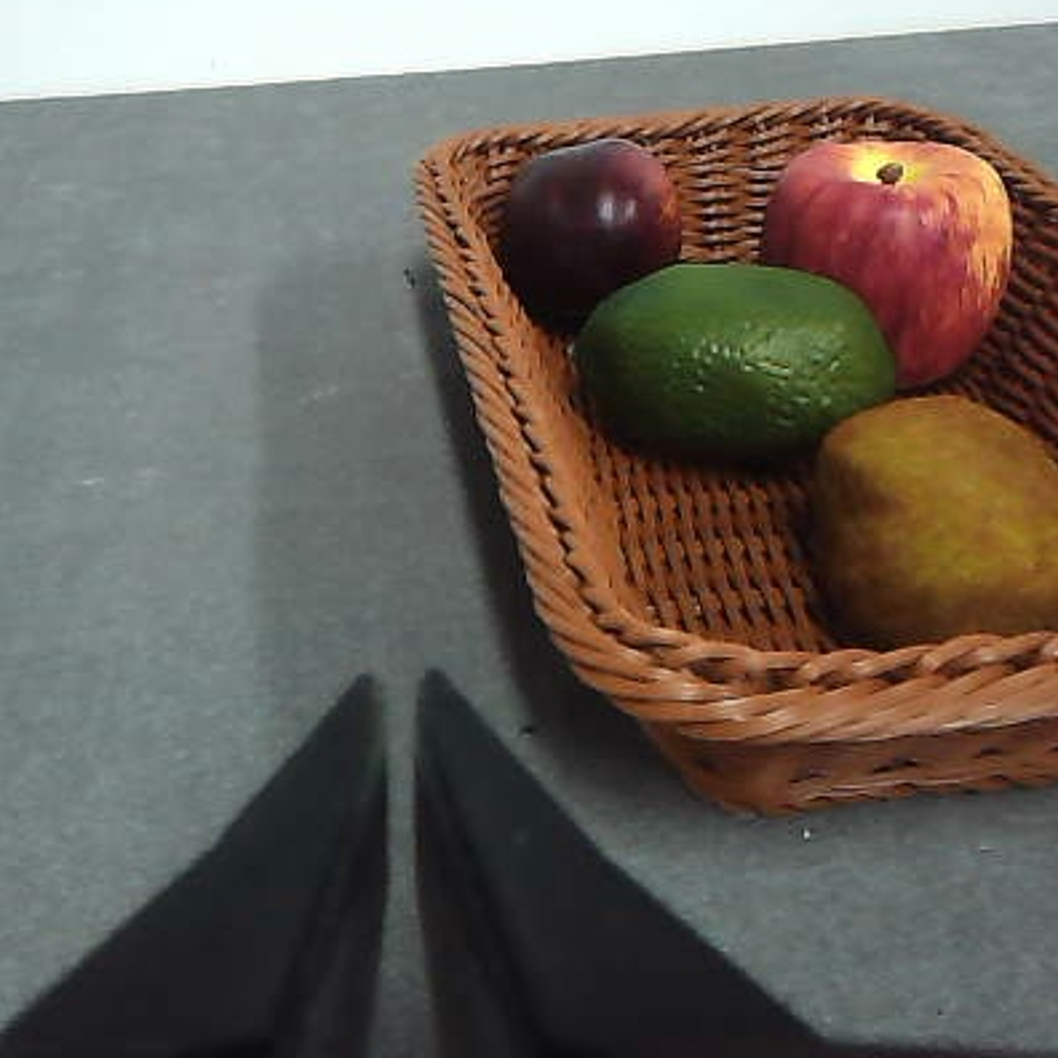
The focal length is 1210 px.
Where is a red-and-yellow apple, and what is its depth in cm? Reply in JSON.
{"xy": [891, 244], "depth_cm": 33.9}
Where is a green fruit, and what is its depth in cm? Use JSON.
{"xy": [736, 354], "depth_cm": 31.5}
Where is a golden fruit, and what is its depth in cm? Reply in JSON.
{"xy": [957, 519], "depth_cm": 25.5}
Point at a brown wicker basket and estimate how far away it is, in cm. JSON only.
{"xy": [784, 717], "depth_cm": 20.3}
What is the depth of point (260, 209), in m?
0.55
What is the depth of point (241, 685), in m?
0.29
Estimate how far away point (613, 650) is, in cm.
21.2
